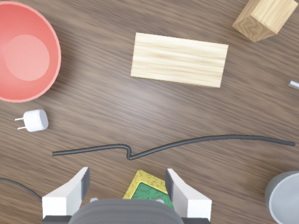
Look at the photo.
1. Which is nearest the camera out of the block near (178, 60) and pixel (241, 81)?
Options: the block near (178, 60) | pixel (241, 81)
the block near (178, 60)
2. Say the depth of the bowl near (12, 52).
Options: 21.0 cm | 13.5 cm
21.0 cm
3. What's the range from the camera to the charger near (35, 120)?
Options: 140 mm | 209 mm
209 mm
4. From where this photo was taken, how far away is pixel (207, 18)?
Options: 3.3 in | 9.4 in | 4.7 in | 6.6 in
9.4 in
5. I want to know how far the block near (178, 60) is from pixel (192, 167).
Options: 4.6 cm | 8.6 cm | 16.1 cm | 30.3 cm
16.1 cm
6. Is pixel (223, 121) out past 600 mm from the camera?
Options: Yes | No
No
